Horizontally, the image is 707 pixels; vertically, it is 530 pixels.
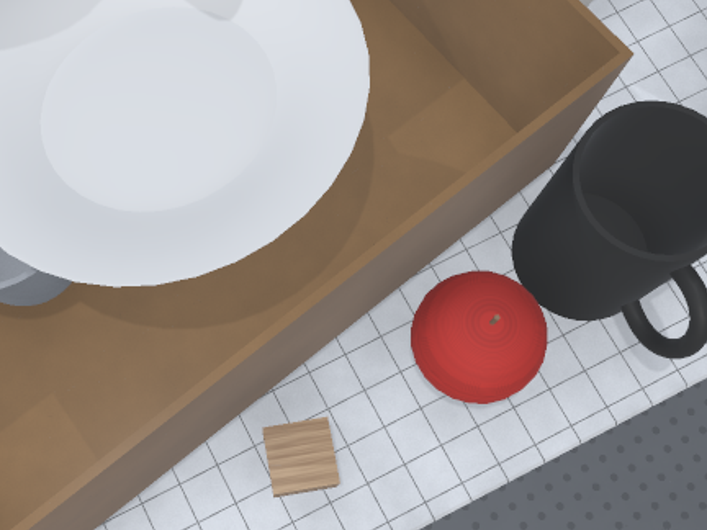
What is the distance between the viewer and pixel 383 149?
20.64 inches

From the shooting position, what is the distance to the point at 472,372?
43.6 cm

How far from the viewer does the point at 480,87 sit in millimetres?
534

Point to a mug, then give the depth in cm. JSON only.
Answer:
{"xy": [643, 202], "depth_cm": 50.3}

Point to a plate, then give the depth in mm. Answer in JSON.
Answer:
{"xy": [154, 102], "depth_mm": 427}

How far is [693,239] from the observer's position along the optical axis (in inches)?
17.99

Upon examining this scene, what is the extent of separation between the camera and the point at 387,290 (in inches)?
18.94

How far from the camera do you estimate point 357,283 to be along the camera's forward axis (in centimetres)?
40.3

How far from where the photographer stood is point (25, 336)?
474 millimetres

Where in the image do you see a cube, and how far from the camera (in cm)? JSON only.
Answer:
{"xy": [300, 457], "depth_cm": 43.7}

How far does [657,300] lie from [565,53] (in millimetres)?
152

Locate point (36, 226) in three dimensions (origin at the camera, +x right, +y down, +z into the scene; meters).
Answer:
(-0.142, -0.018, 0.390)

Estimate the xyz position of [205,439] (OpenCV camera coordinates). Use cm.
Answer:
(-7.8, 9.2, 46.3)

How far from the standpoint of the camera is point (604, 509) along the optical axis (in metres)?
1.230
